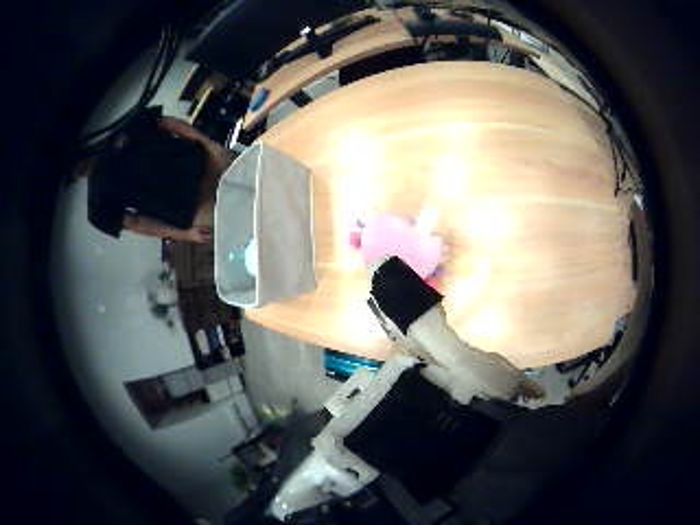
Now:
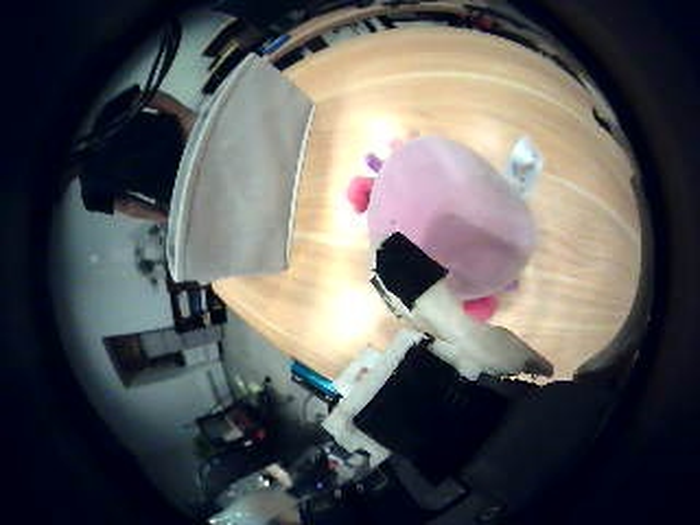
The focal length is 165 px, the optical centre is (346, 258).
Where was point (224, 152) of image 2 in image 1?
[269, 223]
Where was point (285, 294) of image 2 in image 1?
[317, 306]
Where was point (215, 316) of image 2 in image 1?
[234, 349]
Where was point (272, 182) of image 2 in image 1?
[298, 235]
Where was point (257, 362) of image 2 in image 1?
[281, 386]
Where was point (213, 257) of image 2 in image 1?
[275, 287]
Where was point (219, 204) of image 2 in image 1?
[274, 255]
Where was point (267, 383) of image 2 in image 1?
[295, 405]
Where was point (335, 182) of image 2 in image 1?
[338, 229]
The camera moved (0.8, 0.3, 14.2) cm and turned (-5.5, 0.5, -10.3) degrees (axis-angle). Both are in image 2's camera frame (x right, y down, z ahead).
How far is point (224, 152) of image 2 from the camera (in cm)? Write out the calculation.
Same point in image 1: (269, 223)
Lens distortion: too large to triangulate
Depth ≈ 13.6 cm
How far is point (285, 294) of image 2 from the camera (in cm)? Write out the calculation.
Same point in image 1: (317, 306)
Lens distortion: small
With the camera's turn undone = (317, 306) rotated by (5.5, -0.5, 10.3) degrees = (310, 283)
Shift in x = 310 - 285 = 25 px
Pixels from centre = 310 - 346 = -36 px
Depth = (focal length × move right - pixels from centre × move ahead) / shift = (165 × 0.8 - (-36) × 14.2) / 25 = (132 - (-511.2)) / 25 = 643.2 / 25 = 25.7 cm
